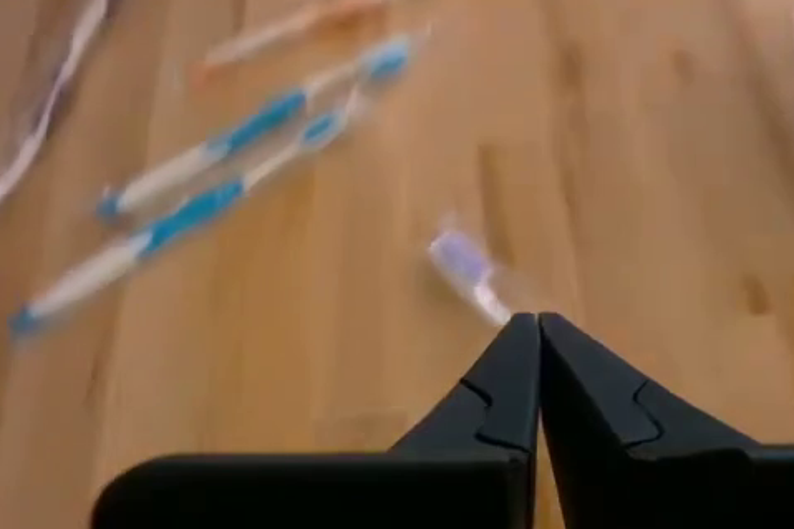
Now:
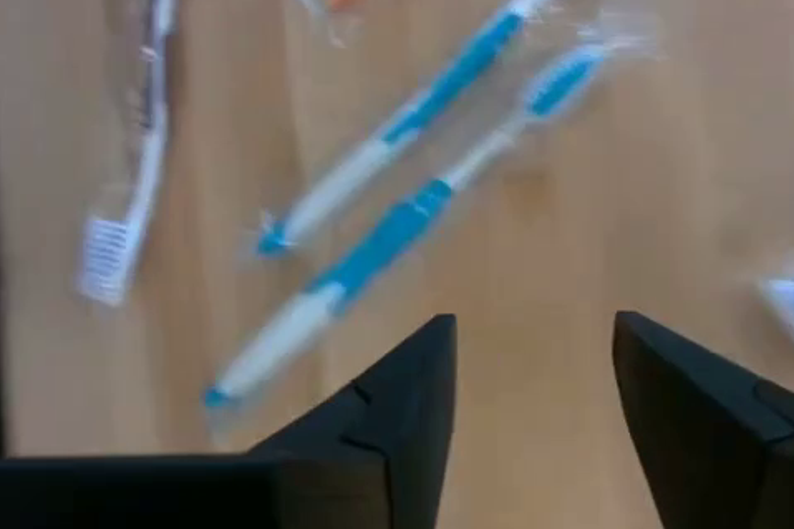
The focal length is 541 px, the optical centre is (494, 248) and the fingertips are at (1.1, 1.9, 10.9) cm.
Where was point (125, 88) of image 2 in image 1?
[20, 111]
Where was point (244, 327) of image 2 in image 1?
[65, 266]
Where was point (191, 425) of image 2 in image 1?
out of view
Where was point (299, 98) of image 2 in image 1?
[152, 126]
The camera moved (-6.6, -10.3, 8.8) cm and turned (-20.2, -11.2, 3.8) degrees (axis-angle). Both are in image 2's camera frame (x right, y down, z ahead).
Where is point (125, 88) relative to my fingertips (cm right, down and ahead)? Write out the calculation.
Match in image 1: (20, 111)
Lens distortion: small
Without the rotation = (20, 111) rotated by (20.2, 11.2, -3.8) degrees = (117, -51)
Parallax in y = -51 − 88 = -139 px
Pixels from centre = -51 − 248 = -299 px
Depth = (focal length × move down − pixels from centre × move ahead) ÷ parallax = (541 × (-10.3) − (-299) × 8.8) ÷ (-139) = (-5572.3 − (-2631.2)) ÷ (-139) = -2941.1 ÷ (-139) = 21.2 cm
Right of the camera ≈ -14.7 cm
Down from the camera ≈ -6.3 cm
Offset = (right, down, depth) − fingertips = (-14.7, -6.3, 21.2) − (1.1, 1.9, 10.9) = (-15.8, -8.2, 10.3) cm
Would closing now pinch that exact spot? no
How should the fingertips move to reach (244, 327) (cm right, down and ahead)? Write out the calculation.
Match in image 1: (65, 266)
Lens distortion: small
Without the rotation = (65, 266) rotated by (20.2, 11.2, -3.8) degrees = (199, 102)
Parallax in y = 102 − 327 = -225 px
Pixels from centre = 102 − 248 = -146 px
Depth = (focal length × move down − pixels from centre × move ahead) ÷ parallax = (541 × (-10.3) − (-146) × 8.8) ÷ (-225) = (-5572.3 − (-1284.8)) ÷ (-225) = -4287.5 ÷ (-225) = 19.1 cm
Right of the camera = (x − centre x) × depth ÷ focal length = (244 − 494) × 19.1 ÷ 541 = -8.8 cm
Down from the camera = (y − centre y) × depth ÷ focal length = (327 − 248) × 19.1 ÷ 541 = 2.8 cm
Offset = (right, down, depth) − fingertips = (-8.8, 2.8, 19.1) − (1.1, 1.9, 10.9) = (-9.9, 0.9, 8.2) cm
Would closing now pinch that exact spot? no
